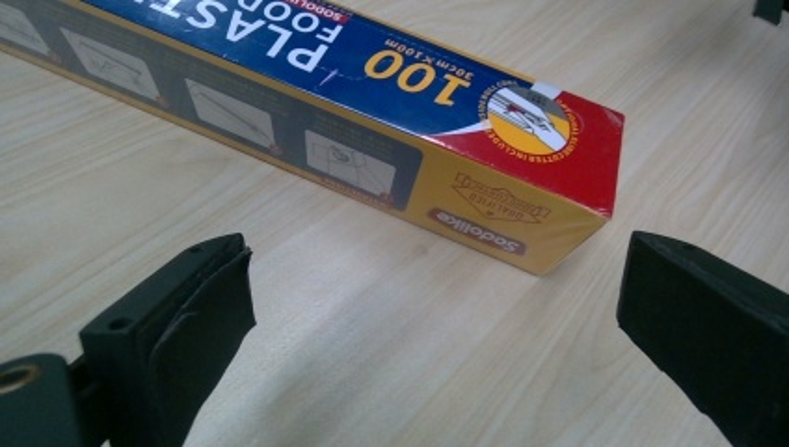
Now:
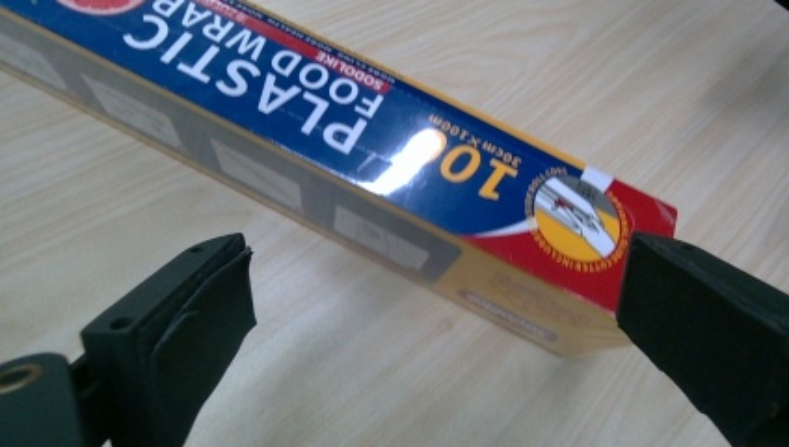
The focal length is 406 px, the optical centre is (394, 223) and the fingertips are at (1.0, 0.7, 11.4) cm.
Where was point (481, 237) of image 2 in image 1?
[438, 135]
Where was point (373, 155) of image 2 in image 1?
[333, 72]
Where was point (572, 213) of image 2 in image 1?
[523, 116]
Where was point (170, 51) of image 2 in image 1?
out of view
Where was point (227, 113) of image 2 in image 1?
[198, 42]
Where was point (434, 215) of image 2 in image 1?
[394, 119]
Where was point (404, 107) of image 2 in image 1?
[362, 34]
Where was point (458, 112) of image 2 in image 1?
[412, 38]
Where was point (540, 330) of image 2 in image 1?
[509, 242]
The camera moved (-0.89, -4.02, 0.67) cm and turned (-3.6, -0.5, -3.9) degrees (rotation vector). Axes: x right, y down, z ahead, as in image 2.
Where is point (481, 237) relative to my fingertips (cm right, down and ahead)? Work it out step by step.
Match in image 1: (438, 135)
Lens distortion: small
Without the rotation = (438, 135) rotated by (3.6, 0.5, 3.9) degrees = (449, 111)
Disparity in y = 111 - 237 = -126 px
Pixels from centre = 111 - 223 = -112 px
Depth = (focal length * move down - pixels from centre * move ahead) / disparity = (406 * (-4.02) - (-112) * 0.67) / (-126) = (-1632.12 - (-75.04)) / (-126) = -1557.08 / (-126) = 12.4 cm
Right of the camera = (x - centre x) * depth / focal length = (481 - 394) * 12.4 / 406 = 2.7 cm
Down from the camera = (y - centre y) * depth / focal length = (237 - 223) * 12.4 / 406 = 0.4 cm
From the fingertips = (right, down, depth) - fingertips = (2.7, 0.4, 12.4) - (1.0, 0.7, 11.4) = (1.7, -0.3, 1.0) cm
If I closed now, would that point be between the fingertips? maybe
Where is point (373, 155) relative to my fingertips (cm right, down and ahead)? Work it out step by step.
Match in image 1: (333, 72)
Lens distortion: small
Without the rotation = (333, 72) rotated by (3.6, 0.5, 3.9) degrees = (347, 39)
Disparity in y = 39 - 155 = -116 px
Pixels from centre = 39 - 223 = -184 px
Depth = (focal length * move down - pixels from centre * move ahead) / disparity = (406 * (-4.02) - (-184) * 0.67) / (-116) = (-1632.12 - (-123.28)) / (-116) = -1508.84 / (-116) = 13.0 cm
Right of the camera = (x - centre x) * depth / focal length = (373 - 394) * 13.0 / 406 = -0.7 cm
Down from the camera = (y - centre y) * depth / focal length = (155 - 223) * 13.0 / 406 = -2.2 cm
From the fingertips = (right, down, depth) - fingertips = (-0.7, -2.2, 13.0) - (1.0, 0.7, 11.4) = (-1.7, -2.9, 1.6) cm
If I closed now, would that point be between the fingertips? no
